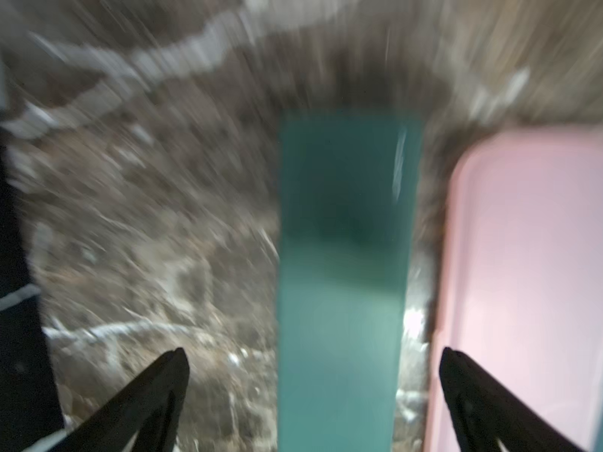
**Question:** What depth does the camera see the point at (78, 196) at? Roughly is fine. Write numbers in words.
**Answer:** Two hundred seven millimetres

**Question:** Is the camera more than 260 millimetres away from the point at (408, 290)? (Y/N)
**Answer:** N

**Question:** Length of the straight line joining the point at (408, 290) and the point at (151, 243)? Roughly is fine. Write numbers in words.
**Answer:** One hundred eighty-two millimetres

